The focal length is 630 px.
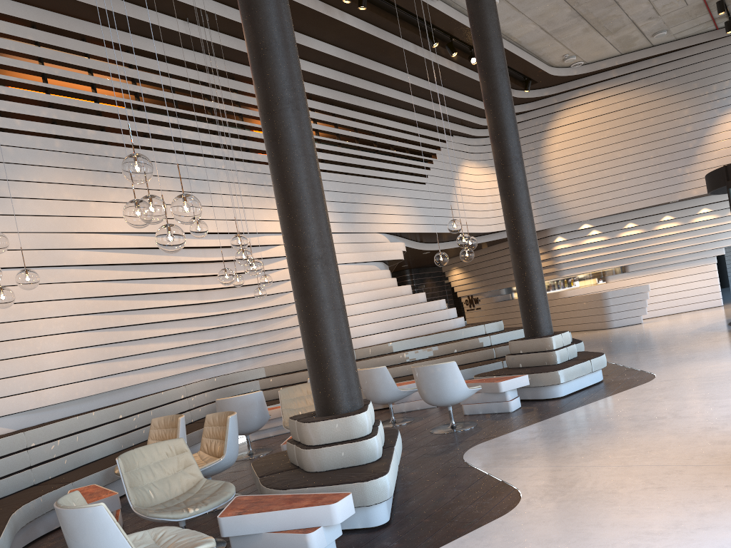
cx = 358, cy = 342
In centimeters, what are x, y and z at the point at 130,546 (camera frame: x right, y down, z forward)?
(-108, 97, 297)

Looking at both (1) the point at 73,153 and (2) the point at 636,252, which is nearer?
(1) the point at 73,153

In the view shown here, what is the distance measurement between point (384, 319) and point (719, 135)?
9429 millimetres

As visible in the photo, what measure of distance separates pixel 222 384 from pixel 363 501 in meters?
5.83

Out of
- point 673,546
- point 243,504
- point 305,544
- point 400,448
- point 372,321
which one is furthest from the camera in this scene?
point 372,321

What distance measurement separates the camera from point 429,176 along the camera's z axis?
1362 cm

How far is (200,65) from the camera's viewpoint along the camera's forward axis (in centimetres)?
873

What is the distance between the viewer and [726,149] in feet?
45.9

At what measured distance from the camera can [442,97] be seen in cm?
1314

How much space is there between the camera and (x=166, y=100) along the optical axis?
27.4 feet

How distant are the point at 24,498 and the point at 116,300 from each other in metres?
2.66

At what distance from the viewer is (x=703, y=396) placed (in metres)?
6.21

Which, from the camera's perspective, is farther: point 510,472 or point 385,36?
point 385,36

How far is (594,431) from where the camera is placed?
5.63 m

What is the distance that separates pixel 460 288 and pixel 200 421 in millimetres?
12889

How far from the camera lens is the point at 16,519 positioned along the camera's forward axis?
5003mm

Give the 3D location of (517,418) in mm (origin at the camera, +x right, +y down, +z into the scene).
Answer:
(1734, 830, 6833)

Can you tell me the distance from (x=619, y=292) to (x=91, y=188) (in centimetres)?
1235

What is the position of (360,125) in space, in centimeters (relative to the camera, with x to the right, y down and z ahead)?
(5, -407, 1182)

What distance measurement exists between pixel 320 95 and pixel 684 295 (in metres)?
10.8

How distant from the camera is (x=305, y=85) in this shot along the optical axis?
1044 centimetres

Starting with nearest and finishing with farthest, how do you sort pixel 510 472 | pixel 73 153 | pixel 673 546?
pixel 673 546 → pixel 510 472 → pixel 73 153

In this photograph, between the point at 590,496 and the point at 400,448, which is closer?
the point at 590,496
